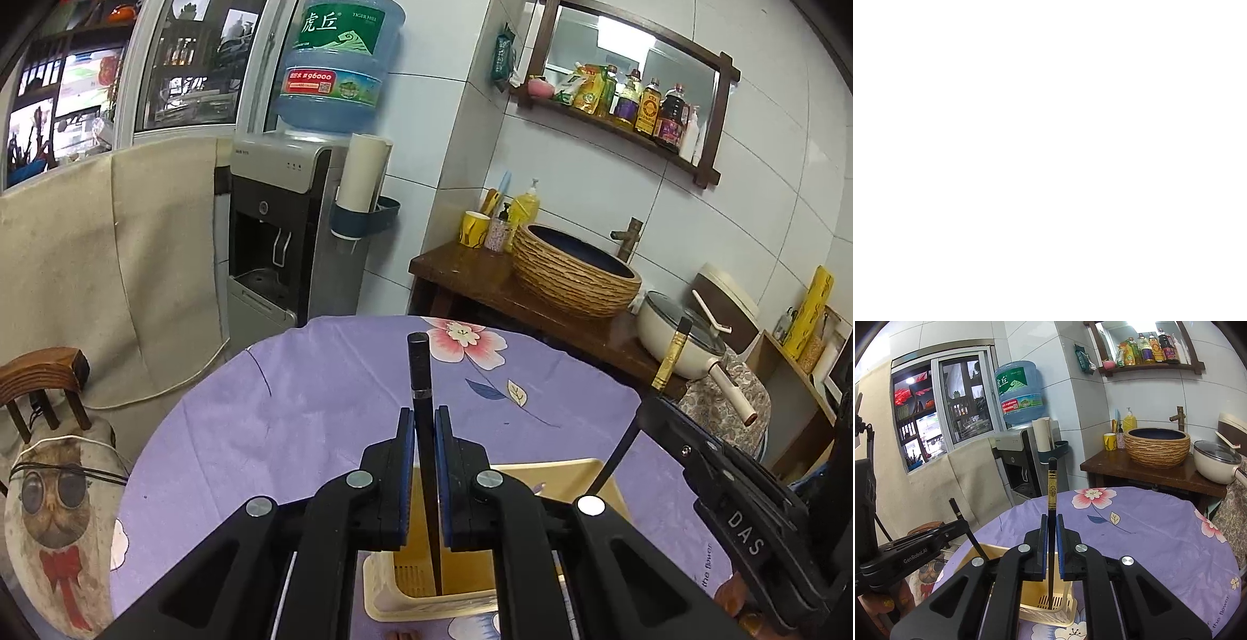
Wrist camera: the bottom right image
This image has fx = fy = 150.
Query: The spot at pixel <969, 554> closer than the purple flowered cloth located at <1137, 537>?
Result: yes
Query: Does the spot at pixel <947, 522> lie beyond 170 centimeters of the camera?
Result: no
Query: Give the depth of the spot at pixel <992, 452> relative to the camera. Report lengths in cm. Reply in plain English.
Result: Measured from the camera, the spot at pixel <992, 452> is 97.6 centimeters away.
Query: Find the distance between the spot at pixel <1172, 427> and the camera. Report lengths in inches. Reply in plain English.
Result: The camera sees the spot at pixel <1172, 427> at a depth of 27.4 inches.
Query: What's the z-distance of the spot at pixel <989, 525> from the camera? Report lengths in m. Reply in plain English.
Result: From the lens, the spot at pixel <989, 525> is about 0.462 meters away.
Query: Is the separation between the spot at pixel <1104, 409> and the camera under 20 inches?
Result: no
